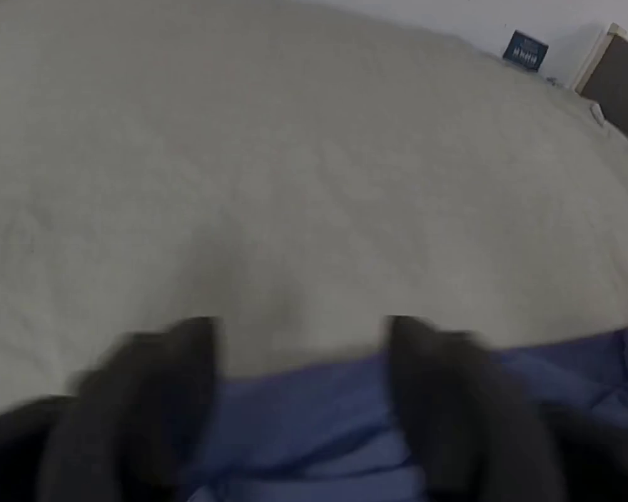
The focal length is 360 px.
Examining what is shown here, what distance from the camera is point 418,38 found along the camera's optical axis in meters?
0.824

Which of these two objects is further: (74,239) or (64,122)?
(64,122)

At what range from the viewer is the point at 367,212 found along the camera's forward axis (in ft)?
1.210

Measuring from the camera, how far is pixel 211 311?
0.865 ft

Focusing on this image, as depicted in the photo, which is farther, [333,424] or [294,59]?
[294,59]

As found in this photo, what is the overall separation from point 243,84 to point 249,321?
0.332 m

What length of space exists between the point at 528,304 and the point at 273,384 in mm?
296

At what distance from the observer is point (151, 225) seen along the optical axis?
0.286 m

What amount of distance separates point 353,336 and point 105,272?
20.4cm

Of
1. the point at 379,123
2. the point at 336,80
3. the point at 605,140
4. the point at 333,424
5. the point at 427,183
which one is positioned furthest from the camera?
the point at 605,140

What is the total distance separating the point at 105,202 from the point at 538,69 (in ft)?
4.779

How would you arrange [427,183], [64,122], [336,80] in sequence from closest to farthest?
[64,122] → [427,183] → [336,80]

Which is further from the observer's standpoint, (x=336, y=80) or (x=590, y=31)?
(x=590, y=31)

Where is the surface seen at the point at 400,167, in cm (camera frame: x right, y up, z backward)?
(11.0, 10.3, -43.0)

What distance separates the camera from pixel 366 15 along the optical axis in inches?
33.18

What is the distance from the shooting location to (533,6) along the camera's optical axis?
864 millimetres

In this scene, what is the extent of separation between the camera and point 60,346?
20.9cm

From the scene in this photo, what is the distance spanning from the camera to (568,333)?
352 millimetres

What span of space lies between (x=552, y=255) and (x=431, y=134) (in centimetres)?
25.2

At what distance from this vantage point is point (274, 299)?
28.7 centimetres

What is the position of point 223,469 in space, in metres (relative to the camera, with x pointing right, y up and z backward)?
(-0.054, -0.143, -0.200)

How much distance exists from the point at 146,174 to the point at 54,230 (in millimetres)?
105

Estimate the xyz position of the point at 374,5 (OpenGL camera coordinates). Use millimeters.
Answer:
(200, 755, -908)
